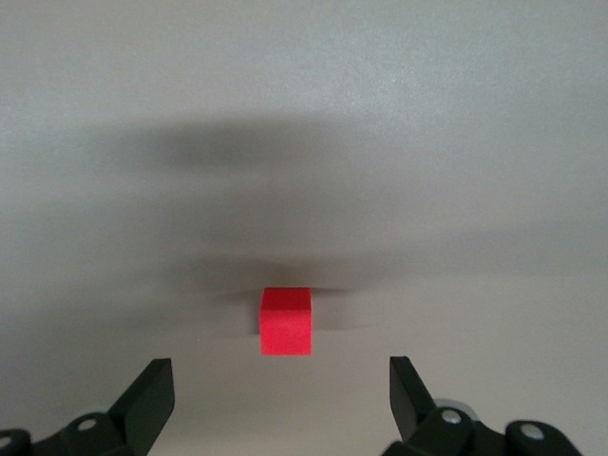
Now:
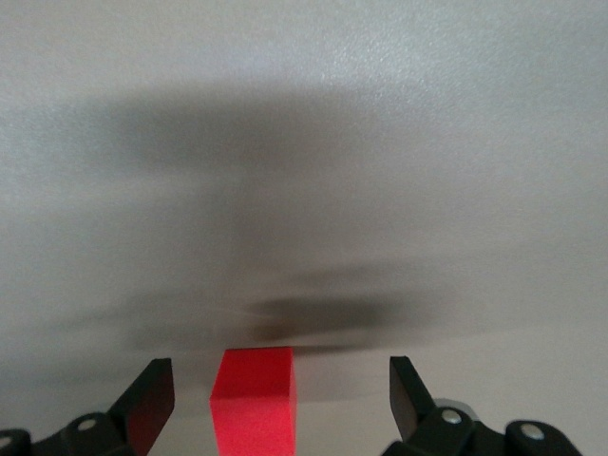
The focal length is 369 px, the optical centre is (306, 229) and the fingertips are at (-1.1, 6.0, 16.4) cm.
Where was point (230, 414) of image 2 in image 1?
[271, 322]
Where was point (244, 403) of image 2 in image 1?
[281, 315]
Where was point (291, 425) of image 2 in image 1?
[310, 333]
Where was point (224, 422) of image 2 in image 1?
[267, 327]
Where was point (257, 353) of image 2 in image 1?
[286, 290]
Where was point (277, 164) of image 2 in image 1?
[297, 167]
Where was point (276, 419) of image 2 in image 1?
[301, 327]
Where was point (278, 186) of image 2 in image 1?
[300, 181]
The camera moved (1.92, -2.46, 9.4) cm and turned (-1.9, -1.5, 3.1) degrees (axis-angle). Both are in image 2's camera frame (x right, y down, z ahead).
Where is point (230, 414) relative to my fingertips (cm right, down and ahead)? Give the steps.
In image 1: (271, 322)
Lens distortion: small
Corrected for the turn = (271, 322) rotated by (1.9, 1.5, -3.1) degrees = (286, 310)
Parallax in y = 310 - 414 = -104 px
Pixels from centre = 310 - 229 = 81 px
Depth = (focal length · move down - pixels from centre · move ahead) / parallax = (369 · (-2.46) - 81 · 9.4) / (-104) = (-907.74 - 761.4) / (-104) = -1669.14 / (-104) = 16.0 cm
Right of the camera = (x - centre x) · depth / focal length = (230 - 306) · 16.0 / 369 = -3.3 cm
Down from the camera = (y - centre y) · depth / focal length = (414 - 229) · 16.0 / 369 = 8.0 cm
From the fingertips = (right, down, depth) - fingertips = (-3.3, 8.0, 16.0) - (-1.1, 6.0, 16.4) = (-2.2, 2.0, -0.4) cm
Between the fingers? no
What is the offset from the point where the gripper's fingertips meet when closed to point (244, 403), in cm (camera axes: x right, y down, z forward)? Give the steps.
In image 1: (281, 315)
Lens distortion: small
Corrected for the turn = (281, 315) rotated by (1.9, 1.5, -3.1) degrees = (295, 303)
Parallax in y = 303 - 403 = -100 px
Pixels from centre = 303 - 229 = 74 px
Depth = (focal length · move down - pixels from centre · move ahead) / parallax = (369 · (-2.46) - 74 · 9.4) / (-100) = (-907.74 - 695.6) / (-100) = -1603.34 / (-100) = 16.0 cm
Right of the camera = (x - centre x) · depth / focal length = (244 - 306) · 16.0 / 369 = -2.7 cm
Down from the camera = (y - centre y) · depth / focal length = (403 - 229) · 16.0 / 369 = 7.5 cm
From the fingertips = (right, down, depth) - fingertips = (-2.7, 7.5, 16.0) - (-1.1, 6.0, 16.4) = (-1.6, 1.5, -0.4) cm
Between the fingers? maybe
